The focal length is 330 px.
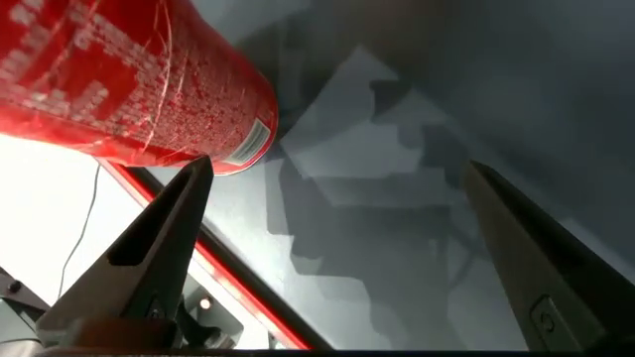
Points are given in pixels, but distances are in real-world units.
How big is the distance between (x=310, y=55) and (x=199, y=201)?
5.00 inches

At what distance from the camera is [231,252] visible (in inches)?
7.67

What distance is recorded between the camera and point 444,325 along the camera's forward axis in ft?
0.613

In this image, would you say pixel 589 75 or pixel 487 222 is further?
pixel 589 75

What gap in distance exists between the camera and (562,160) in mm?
191

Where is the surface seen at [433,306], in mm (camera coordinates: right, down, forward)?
(67, 75, 188)

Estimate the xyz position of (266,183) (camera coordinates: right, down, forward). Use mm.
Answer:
(-31, 4, 195)

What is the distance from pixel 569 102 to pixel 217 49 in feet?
0.661

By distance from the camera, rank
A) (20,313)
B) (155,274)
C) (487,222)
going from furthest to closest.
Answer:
1. (20,313)
2. (487,222)
3. (155,274)

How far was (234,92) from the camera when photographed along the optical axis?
12.8 centimetres

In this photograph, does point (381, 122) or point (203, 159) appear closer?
point (203, 159)

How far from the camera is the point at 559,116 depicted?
0.193m

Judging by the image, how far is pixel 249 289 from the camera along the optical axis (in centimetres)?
19.2

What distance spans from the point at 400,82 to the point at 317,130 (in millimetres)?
58

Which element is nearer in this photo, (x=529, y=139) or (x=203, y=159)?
(x=203, y=159)

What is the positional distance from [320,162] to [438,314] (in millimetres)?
112

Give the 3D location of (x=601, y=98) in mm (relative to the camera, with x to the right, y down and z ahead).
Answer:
(169, -47, 192)

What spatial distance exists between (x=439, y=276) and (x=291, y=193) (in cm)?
9.9

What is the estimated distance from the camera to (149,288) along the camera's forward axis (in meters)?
0.075

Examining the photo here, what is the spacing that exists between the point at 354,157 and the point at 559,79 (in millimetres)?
131

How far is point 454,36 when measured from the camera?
0.642ft

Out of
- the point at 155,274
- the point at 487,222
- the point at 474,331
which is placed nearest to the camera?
the point at 155,274

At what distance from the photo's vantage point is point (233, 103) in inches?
5.10
